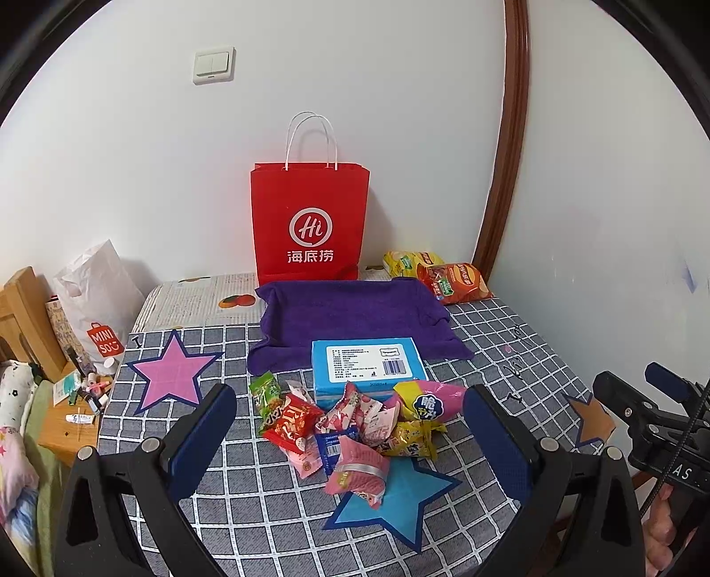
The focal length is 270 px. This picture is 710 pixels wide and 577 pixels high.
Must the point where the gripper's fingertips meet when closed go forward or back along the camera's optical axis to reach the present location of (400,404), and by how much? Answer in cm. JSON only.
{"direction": "forward", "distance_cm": 19.2}

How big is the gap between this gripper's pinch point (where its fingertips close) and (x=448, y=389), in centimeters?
22.3

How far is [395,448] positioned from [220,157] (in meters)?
0.624

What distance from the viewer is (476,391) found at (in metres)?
0.097

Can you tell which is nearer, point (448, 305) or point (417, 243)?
point (448, 305)

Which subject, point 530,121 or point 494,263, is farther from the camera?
point 494,263

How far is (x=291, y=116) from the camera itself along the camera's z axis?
47.1 centimetres

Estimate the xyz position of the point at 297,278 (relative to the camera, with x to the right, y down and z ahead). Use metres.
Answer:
(-0.115, -0.065, 0.580)

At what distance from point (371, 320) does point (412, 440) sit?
11.07 inches

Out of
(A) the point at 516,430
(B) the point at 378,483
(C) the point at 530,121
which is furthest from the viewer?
(C) the point at 530,121

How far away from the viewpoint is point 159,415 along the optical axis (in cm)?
30.7

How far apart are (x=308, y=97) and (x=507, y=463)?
25.59 inches

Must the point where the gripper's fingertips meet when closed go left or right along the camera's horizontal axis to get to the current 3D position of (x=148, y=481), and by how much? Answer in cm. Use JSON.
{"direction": "left", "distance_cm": 5.4}

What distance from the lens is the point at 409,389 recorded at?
324 mm

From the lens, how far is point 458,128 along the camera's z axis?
1.907 feet

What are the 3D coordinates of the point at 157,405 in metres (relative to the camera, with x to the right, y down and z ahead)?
(-0.293, 0.147, 0.321)

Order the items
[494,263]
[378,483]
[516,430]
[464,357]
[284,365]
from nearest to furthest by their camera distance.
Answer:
[516,430] → [378,483] → [284,365] → [464,357] → [494,263]

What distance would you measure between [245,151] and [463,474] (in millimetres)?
701

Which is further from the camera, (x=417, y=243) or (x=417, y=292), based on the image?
(x=417, y=243)

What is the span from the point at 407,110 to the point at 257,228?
1.497ft

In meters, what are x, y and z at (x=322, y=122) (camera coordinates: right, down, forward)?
(-0.060, -0.410, 0.498)

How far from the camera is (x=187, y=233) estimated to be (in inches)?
21.58

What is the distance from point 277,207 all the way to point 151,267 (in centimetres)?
38.8

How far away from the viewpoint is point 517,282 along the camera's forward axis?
734 millimetres

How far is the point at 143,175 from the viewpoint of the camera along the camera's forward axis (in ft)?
1.398

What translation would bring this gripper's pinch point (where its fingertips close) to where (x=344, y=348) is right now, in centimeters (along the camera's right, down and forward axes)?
(-0.9, 2.3, 26.0)

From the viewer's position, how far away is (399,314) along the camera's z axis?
56.0 cm
